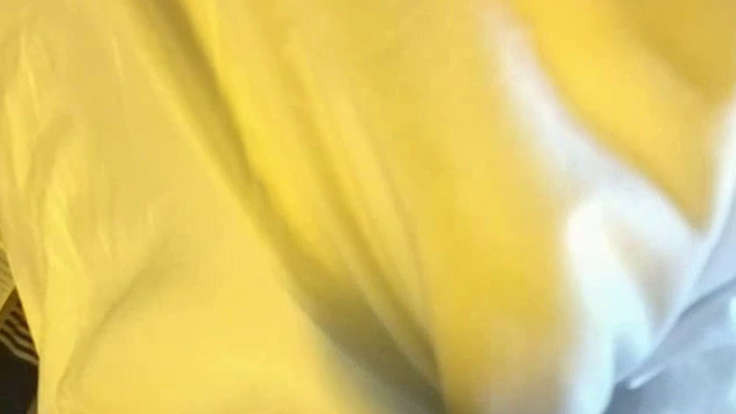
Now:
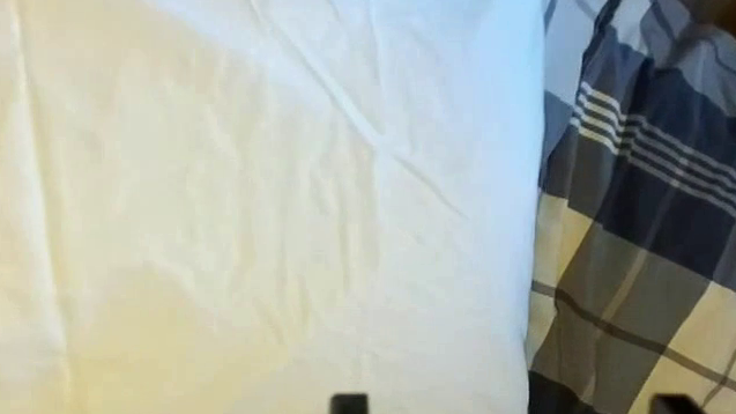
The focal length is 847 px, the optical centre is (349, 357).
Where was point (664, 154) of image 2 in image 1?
out of view
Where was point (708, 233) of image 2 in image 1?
out of view
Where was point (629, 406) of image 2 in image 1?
out of view
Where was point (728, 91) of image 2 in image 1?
out of view
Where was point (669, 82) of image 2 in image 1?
out of view
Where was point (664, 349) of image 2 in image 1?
out of view
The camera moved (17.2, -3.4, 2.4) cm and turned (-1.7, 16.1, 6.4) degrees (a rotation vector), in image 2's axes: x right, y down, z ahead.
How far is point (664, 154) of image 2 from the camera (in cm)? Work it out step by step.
Match in image 1: out of view, so can't triangulate
Depth ≈ 75.3 cm
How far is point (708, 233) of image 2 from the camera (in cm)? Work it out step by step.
Match in image 1: out of view, so can't triangulate
Depth ≈ 77.8 cm
